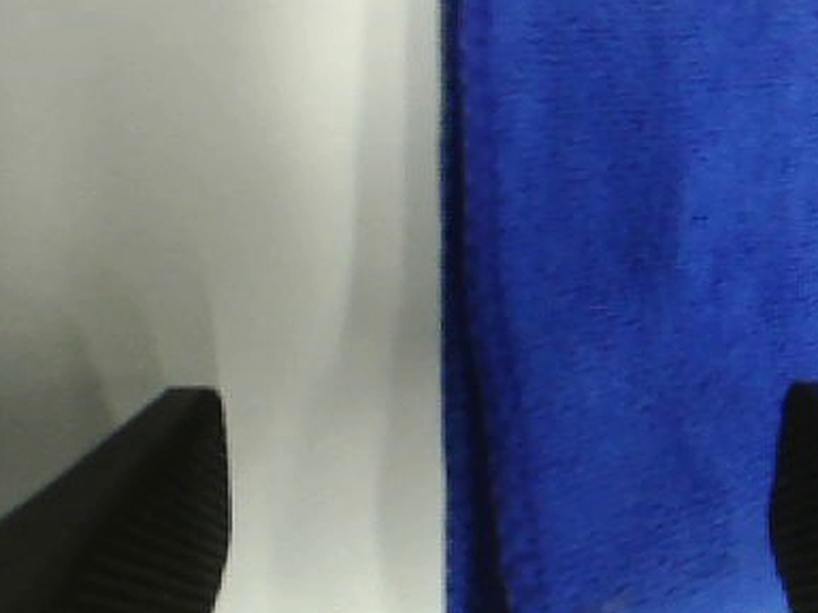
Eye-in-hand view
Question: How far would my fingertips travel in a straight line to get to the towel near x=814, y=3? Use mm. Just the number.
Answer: 89

